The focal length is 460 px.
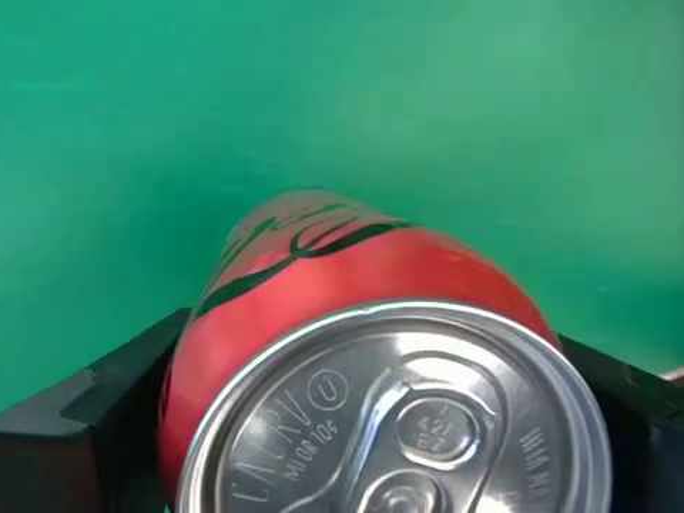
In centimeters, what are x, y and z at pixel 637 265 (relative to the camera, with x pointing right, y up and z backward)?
(12.4, -0.4, -20.2)

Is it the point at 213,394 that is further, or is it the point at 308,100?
the point at 308,100

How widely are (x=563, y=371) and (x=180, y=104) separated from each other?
0.139 meters

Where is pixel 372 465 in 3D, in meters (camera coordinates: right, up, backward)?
(0.004, -0.028, -0.062)

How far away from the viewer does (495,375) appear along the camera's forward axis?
64mm

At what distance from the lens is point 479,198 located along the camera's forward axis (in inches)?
7.12

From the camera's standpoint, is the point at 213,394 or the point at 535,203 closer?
the point at 213,394

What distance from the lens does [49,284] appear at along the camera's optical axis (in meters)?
0.160

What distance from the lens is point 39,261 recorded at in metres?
0.157

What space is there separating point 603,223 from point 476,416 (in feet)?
0.524

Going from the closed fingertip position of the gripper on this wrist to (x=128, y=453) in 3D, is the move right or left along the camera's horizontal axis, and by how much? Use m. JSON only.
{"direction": "left", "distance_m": 0.034}

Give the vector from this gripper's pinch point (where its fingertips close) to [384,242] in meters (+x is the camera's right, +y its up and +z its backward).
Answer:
(0.003, 0.021, 0.040)

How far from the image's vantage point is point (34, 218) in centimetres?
15.3

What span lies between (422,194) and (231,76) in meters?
0.080

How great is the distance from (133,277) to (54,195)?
0.125ft

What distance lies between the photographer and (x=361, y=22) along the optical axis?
15.3 centimetres

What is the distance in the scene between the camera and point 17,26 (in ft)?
0.448

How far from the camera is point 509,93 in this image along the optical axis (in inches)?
6.65

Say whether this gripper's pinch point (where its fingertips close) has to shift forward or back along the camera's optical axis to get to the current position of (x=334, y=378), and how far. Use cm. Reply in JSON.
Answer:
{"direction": "back", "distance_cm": 4.8}

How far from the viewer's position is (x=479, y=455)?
0.065m

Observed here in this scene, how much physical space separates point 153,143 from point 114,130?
13mm

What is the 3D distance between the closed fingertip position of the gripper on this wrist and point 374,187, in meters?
0.076

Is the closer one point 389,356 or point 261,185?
point 389,356

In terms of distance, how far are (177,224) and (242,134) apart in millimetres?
40

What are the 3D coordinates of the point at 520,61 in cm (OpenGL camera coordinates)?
(6.2, 6.8, -16.6)
